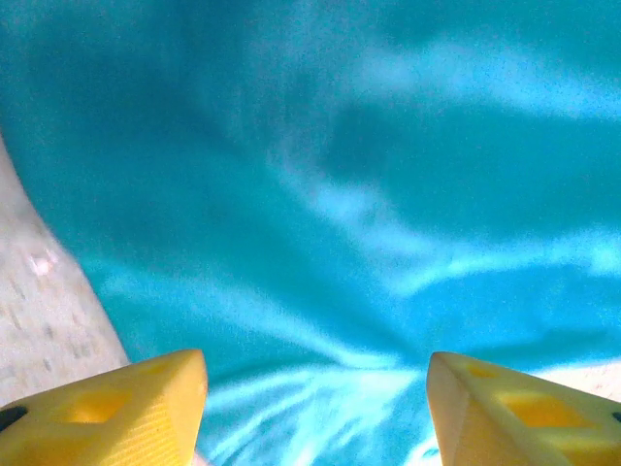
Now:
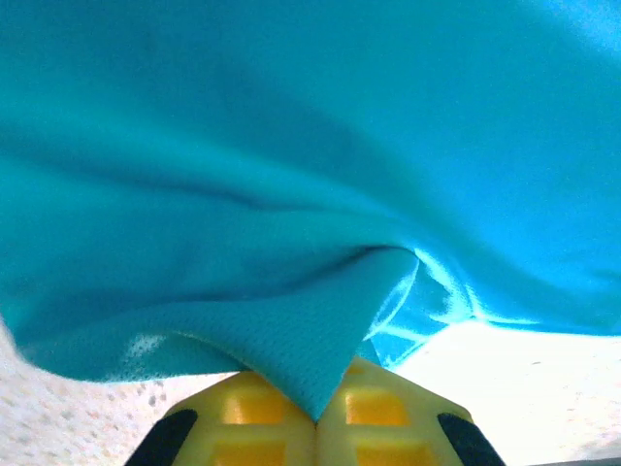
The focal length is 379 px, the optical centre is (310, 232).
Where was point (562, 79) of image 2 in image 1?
[615, 179]
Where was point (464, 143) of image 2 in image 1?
[532, 239]
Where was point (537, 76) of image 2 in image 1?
[594, 180]
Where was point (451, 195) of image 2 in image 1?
[519, 280]
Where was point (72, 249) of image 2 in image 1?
[226, 364]
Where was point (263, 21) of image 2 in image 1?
[383, 178]
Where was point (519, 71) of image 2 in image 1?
[580, 179]
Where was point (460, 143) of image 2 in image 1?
[529, 240]
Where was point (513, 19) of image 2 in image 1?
[577, 143]
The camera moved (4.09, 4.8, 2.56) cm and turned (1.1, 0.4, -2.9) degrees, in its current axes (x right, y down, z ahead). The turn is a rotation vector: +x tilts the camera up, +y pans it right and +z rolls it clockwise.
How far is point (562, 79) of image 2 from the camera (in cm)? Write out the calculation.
Match in image 1: (615, 179)
Lens distortion: small
Corrected for the turn = (615, 179) rotated by (-1.1, -0.4, 2.9) degrees = (612, 202)
Parallax in y = 202 - 79 = 123 px
Pixels from centre = 202 - 232 = -30 px
Depth = (focal length · move down - pixels from centre · move ahead) / parallax = (379 · 4.8 - (-30) · 2.56) / 123 = (1819.2 - (-76.8)) / 123 = 1896 / 123 = 15.4 cm
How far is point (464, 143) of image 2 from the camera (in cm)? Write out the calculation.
Match in image 1: (532, 239)
Lens distortion: small
Corrected for the turn = (532, 239) rotated by (-1.1, -0.4, 2.9) degrees = (528, 257)
Parallax in y = 257 - 143 = 114 px
Pixels from centre = 257 - 232 = 25 px
Depth = (focal length · move down - pixels from centre · move ahead) / parallax = (379 · 4.8 - 25 · 2.56) / 114 = (1819.2 - 64) / 114 = 1755.2 / 114 = 15.4 cm
